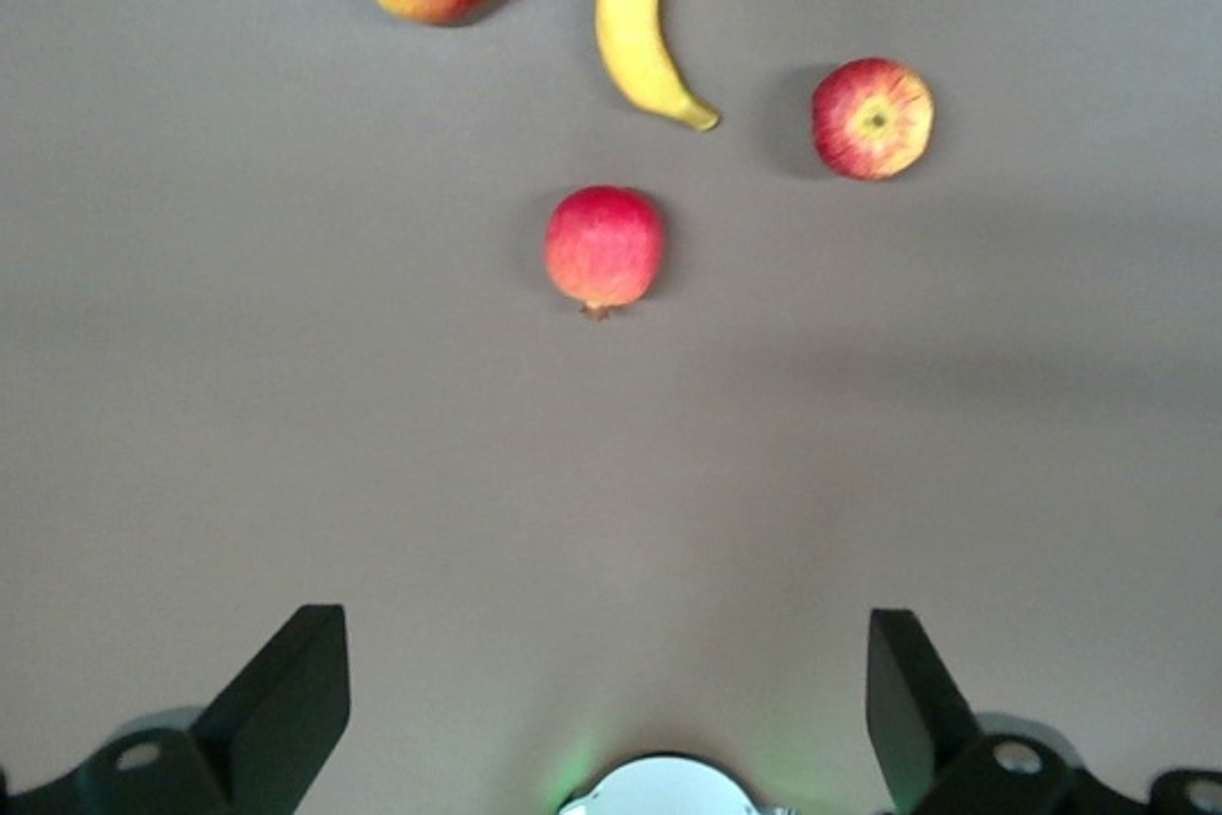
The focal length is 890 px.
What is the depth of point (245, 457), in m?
0.685
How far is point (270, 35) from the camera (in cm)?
59.8
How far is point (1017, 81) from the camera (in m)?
0.569
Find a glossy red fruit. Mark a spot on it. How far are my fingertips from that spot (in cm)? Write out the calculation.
Where the fingertips would meet: pixel (607, 654), depth ~ 16.4 cm
Glossy red fruit: pixel (606, 231), depth ~ 55.0 cm
Forward = object depth - fingertip depth = 55.0 - 16.4 = 38.6 cm
Right of the fingertips ~ -2.5 cm
Down from the fingertips ~ -11.7 cm
Straight-line distance = sqrt(forward**2 + right**2 + down**2) = sqrt(38.6**2 + (-2.5)**2 + (-11.7)**2) = 40.4 cm
